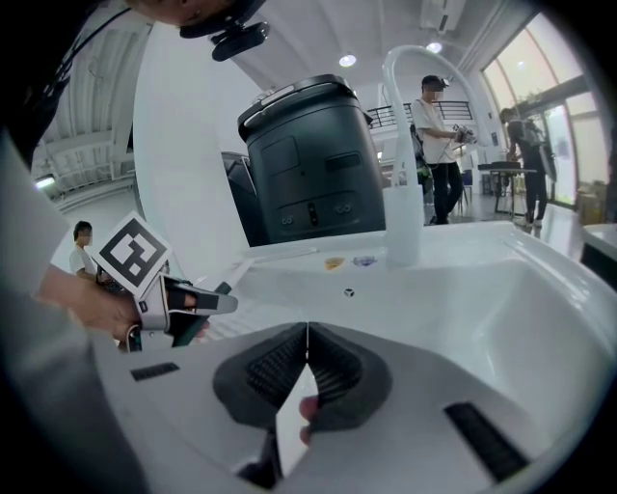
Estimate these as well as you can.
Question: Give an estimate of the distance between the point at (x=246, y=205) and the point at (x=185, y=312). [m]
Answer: 0.81 meters.

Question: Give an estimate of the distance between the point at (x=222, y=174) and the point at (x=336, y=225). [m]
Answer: 0.43 meters.

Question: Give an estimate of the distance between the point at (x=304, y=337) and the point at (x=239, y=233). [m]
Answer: 0.45 meters.

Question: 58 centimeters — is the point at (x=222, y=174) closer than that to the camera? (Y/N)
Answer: Y.

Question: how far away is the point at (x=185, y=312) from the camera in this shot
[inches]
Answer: 5 inches.

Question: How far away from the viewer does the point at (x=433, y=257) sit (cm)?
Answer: 18 centimeters.

